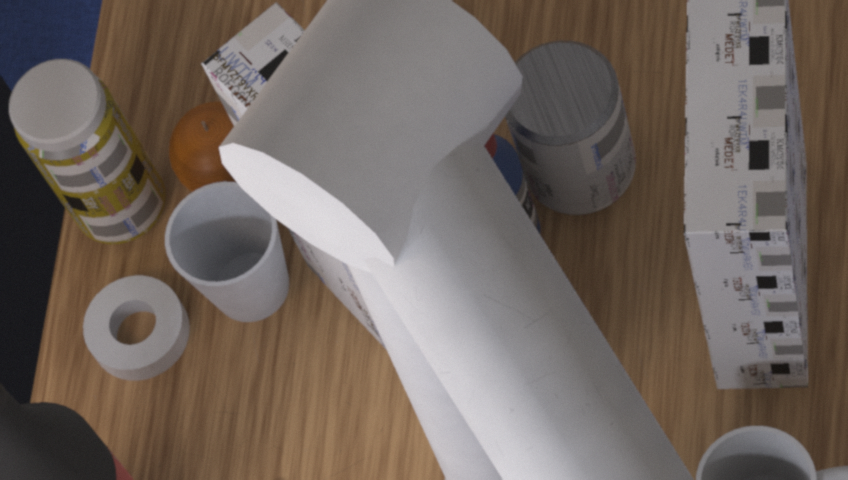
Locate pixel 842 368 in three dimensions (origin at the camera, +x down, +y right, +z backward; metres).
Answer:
(0.080, 0.262, -1.678)

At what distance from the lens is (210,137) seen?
1.760 m

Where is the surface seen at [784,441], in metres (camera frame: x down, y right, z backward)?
(0.119, 0.213, -1.586)

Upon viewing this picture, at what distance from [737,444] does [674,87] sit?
28.8 centimetres

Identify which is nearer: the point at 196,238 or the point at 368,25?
the point at 368,25

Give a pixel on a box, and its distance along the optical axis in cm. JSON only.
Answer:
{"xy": [747, 191], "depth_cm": 148.2}

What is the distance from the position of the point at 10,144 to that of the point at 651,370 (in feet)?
3.459

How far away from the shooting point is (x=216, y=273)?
177.5 centimetres

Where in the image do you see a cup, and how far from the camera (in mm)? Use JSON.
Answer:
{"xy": [227, 249], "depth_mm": 1772}

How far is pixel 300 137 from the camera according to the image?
105.0 cm

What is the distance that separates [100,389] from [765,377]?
436 mm

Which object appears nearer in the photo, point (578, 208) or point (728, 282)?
point (728, 282)

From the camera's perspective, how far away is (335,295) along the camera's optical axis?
5.778 ft

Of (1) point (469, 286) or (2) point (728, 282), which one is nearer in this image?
(1) point (469, 286)

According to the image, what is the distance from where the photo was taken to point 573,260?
1742mm

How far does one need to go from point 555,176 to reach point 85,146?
0.975ft

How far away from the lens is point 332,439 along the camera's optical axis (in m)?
1.719

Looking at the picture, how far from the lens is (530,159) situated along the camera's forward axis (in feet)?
5.566

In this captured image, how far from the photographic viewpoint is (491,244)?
3.515 feet
